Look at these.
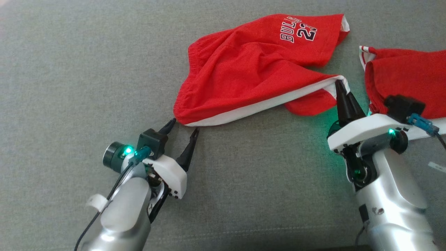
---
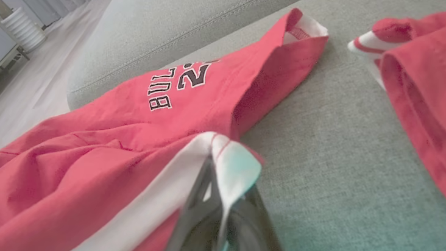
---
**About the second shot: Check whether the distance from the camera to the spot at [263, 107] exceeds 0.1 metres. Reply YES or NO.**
YES

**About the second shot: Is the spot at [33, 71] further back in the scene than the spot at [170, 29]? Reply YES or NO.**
YES

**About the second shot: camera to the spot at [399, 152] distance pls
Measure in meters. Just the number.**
0.13

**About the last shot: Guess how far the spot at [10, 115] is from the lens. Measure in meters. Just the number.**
1.90

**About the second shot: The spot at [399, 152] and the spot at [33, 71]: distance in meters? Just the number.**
2.84

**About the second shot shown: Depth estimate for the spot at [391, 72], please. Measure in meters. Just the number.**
0.12

